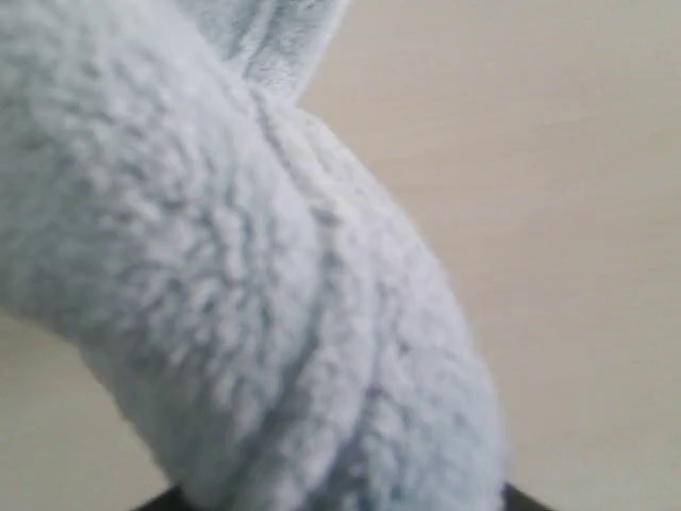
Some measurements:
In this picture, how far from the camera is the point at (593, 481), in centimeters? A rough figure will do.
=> About 22 cm from the camera.
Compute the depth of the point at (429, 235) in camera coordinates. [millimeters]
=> 183 mm, roughly.
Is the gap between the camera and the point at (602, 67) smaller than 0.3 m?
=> yes
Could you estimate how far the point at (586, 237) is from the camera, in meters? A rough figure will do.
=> Roughly 0.19 m.
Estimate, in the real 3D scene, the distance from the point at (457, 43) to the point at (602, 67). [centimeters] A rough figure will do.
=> Around 5 cm, point to point.
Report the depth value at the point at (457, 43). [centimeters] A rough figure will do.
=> 17 cm, roughly.
